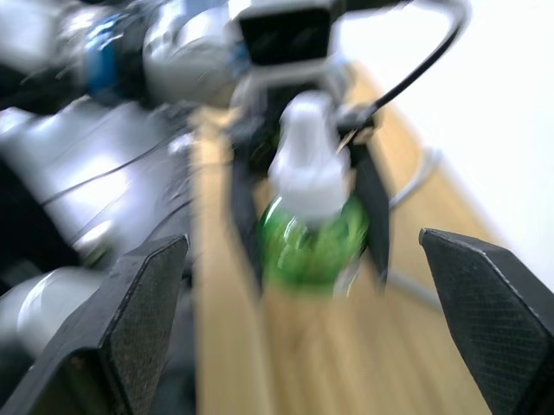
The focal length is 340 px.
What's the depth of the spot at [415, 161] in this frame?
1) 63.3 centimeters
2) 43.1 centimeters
2)
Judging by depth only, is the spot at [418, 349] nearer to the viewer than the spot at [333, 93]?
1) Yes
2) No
2)
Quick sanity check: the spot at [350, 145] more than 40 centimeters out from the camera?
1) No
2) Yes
1)
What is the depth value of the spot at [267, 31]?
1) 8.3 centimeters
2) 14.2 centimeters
2)
